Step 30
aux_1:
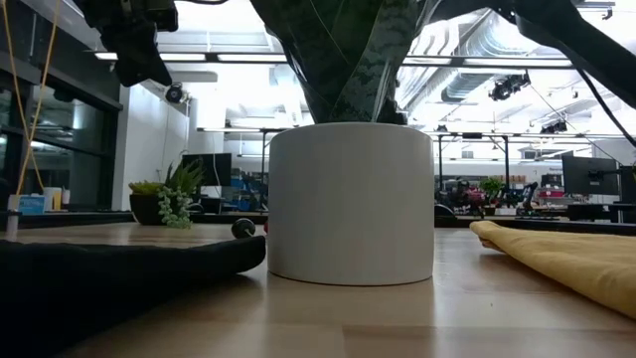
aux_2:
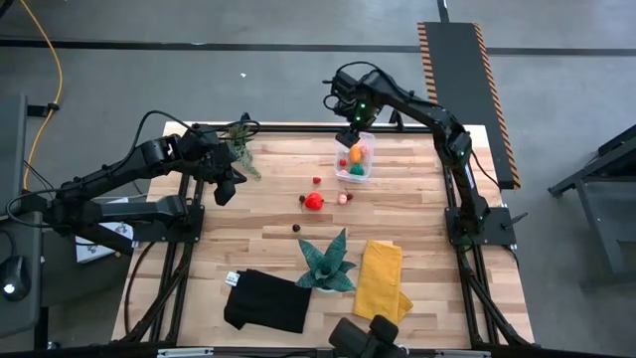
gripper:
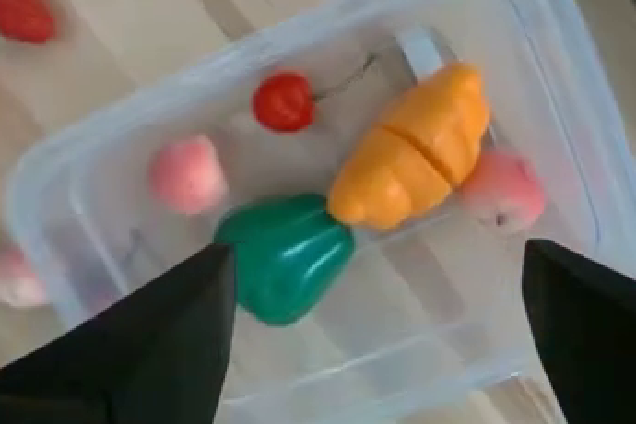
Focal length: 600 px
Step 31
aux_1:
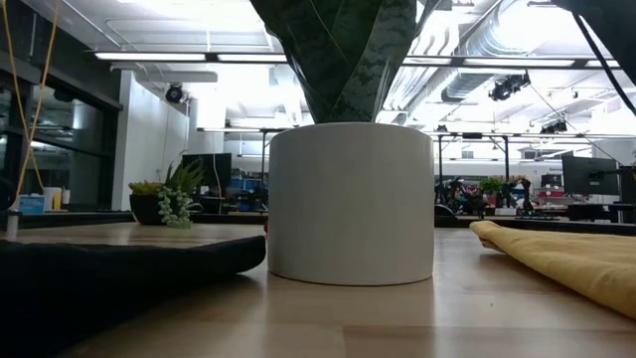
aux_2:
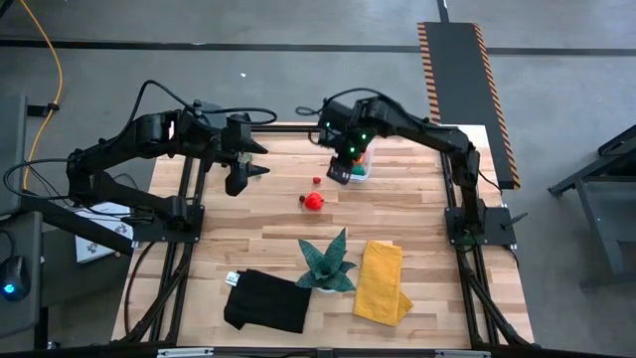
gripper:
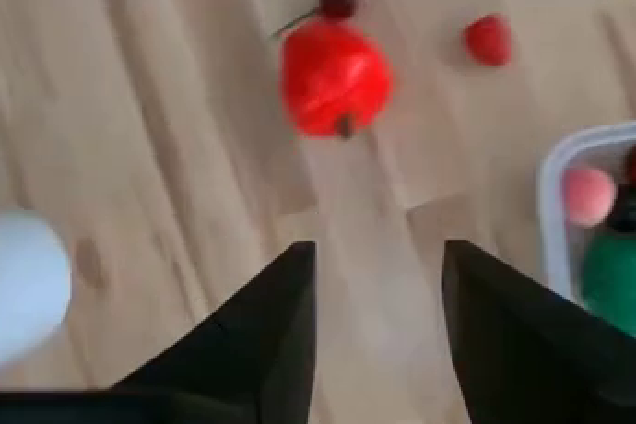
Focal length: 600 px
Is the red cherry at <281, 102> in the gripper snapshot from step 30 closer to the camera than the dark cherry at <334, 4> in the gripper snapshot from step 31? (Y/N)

Y

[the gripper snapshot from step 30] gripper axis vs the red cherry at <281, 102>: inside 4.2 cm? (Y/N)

Y

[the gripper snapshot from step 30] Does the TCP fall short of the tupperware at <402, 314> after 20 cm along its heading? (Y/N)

N

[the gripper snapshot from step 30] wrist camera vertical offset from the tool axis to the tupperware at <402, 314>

10.5 cm down

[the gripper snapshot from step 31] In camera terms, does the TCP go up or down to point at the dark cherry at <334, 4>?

Up

